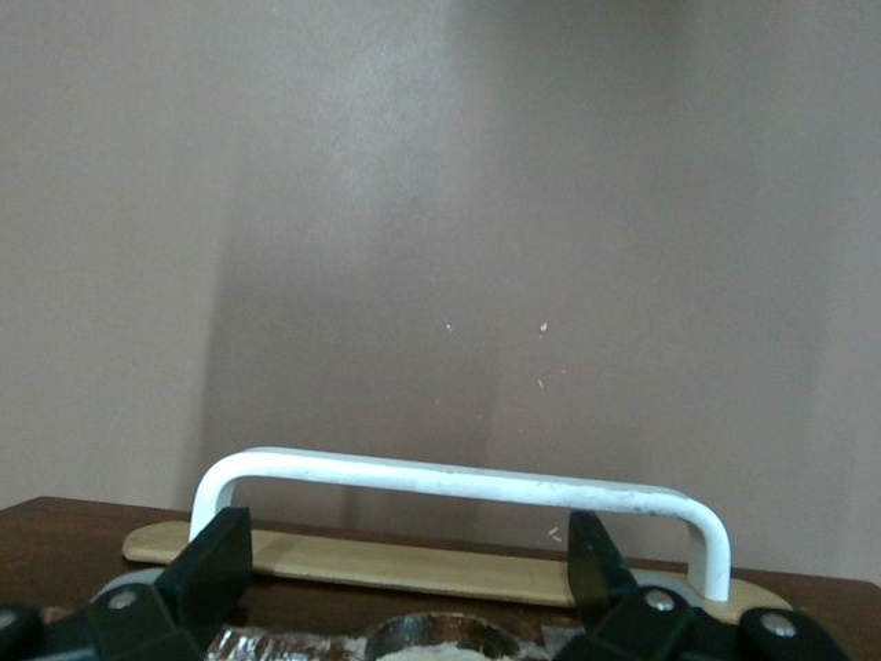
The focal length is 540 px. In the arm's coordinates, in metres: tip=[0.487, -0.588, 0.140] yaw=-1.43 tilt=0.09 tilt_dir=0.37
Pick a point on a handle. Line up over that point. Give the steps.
Handle: pixel (454, 479)
Going straight down, the gripper lands at: (411, 538)
Error right in the picture ≈ 0.014 m
Error up in the picture ≈ 0.021 m
Picture right, in the arm's axes = (cos(yaw), sin(yaw)) = (cos(-1.43), sin(-1.43)) = (0.140, -0.990)
Picture up, in the arm's axes = (-sin(yaw), cos(yaw)) = (0.990, 0.140)
Move = error right * picture right + error up * picture up = 0.014 * (0.140, -0.990) + 0.021 * (0.990, 0.140) = (0.023, -0.011) m
Target = tip + move = (0.487, -0.588) + (0.023, -0.011) = (0.510, -0.599) m
Length of the move = sqrt(0.023^2 + (-0.011)^2) = 0.025 m
Lined up to begin with (within 0.02 m)? 0.025 >= 0.02, so no
